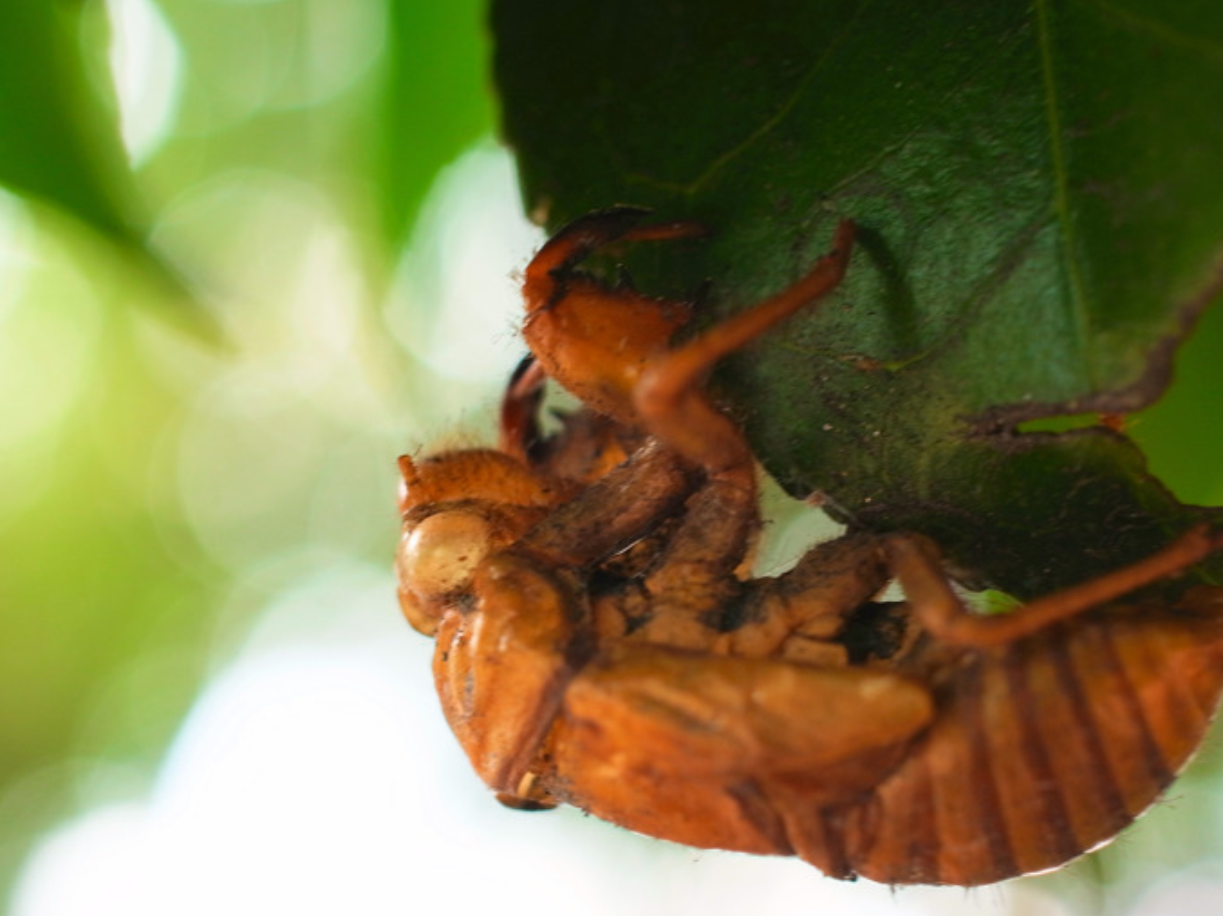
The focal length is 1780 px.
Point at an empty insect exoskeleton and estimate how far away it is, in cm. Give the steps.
Position in the image: (775, 662)
Edge pixels: (405, 470), (1160, 788)
Size in the image = √((1160 − 405)² + (788 − 470)²) = 819 px
Actual size ≈ 2.7 cm
Distance = focal length × actual size / size in the image = 1780 × 2.7 / 819 = 5.9 cm
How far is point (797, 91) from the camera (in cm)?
5.3
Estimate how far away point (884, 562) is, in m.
0.058
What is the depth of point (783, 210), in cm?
5.3
